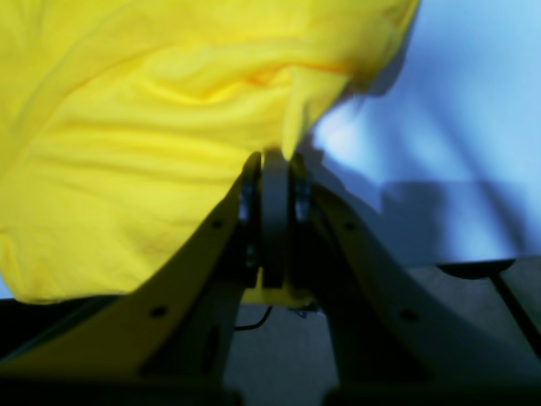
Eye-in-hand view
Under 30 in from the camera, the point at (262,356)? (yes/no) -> no
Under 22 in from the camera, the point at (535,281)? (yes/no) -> no
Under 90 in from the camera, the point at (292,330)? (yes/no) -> yes
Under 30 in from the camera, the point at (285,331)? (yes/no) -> no
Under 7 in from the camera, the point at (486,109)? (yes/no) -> yes
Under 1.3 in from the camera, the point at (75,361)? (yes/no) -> no
